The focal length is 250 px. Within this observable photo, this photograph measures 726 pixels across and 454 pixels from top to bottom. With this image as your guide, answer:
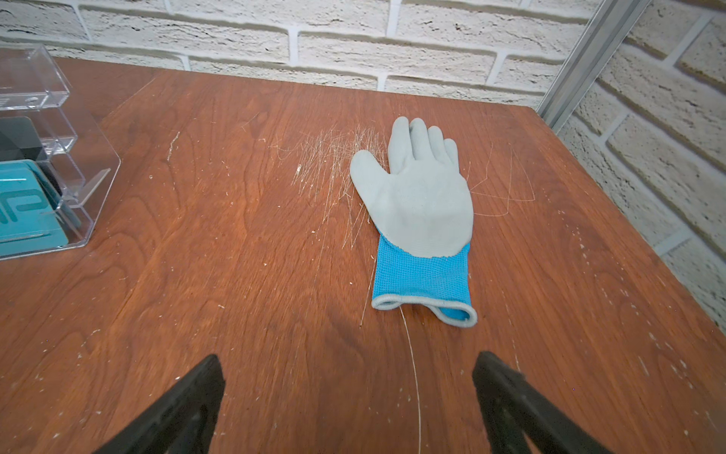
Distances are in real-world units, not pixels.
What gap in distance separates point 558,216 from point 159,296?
1.173 ft

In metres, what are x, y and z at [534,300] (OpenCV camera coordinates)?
(0.144, 0.057, 0.197)

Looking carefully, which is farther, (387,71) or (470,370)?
(387,71)

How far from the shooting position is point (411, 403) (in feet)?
0.494

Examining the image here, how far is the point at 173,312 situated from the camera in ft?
0.565

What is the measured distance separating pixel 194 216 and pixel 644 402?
0.345 m

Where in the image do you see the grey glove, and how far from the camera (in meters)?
[416, 197], 0.237 meters

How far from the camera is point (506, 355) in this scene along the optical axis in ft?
0.559

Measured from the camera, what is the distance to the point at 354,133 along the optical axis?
327 mm

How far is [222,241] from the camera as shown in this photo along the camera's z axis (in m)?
0.210

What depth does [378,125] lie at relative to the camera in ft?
1.129

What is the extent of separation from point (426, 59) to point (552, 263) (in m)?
0.322

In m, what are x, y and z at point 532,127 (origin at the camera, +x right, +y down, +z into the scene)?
(0.271, -0.130, 0.375)

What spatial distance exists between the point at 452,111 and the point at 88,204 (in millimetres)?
435

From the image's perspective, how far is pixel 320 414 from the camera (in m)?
0.144

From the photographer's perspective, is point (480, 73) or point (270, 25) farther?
point (480, 73)

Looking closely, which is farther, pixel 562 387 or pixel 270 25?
pixel 270 25

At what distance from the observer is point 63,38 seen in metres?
0.389
